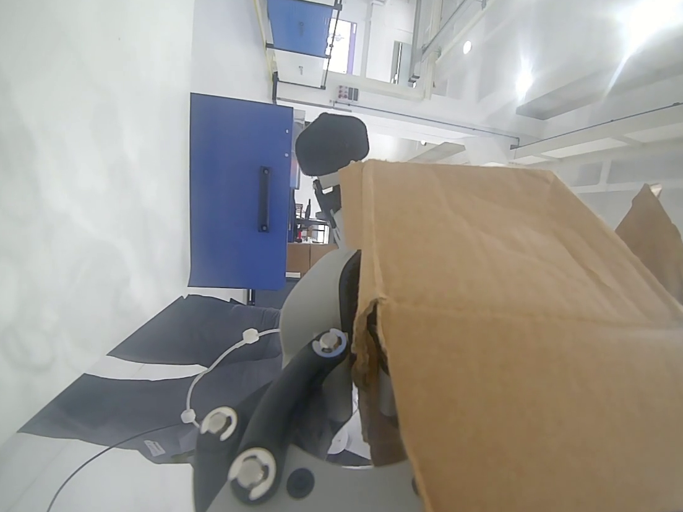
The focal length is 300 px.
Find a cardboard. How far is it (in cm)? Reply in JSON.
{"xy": [552, 400], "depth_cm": 6.5}
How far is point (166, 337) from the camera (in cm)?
79.5
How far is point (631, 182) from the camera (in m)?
4.321
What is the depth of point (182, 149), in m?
0.501
